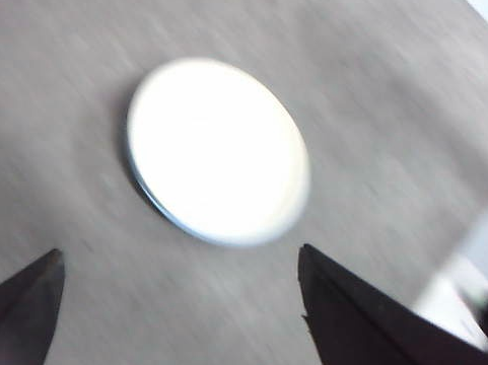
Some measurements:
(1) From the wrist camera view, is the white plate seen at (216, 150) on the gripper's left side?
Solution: Nope
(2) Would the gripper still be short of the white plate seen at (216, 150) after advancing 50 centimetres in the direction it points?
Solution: Nope
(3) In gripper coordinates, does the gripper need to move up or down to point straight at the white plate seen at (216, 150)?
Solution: Down
